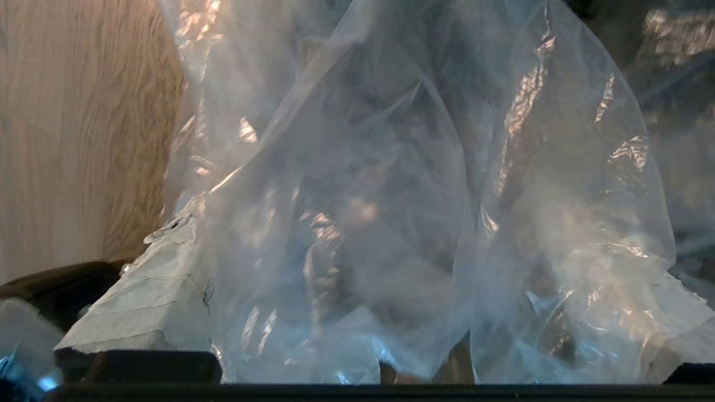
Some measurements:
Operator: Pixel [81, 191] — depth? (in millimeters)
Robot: 615 millimetres.
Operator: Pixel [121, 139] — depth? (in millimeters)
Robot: 553 millimetres.
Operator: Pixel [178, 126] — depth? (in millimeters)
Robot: 492 millimetres.
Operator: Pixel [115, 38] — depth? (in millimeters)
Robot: 506 millimetres.
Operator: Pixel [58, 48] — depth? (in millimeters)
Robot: 547 millimetres.
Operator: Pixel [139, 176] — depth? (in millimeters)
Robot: 560 millimetres.
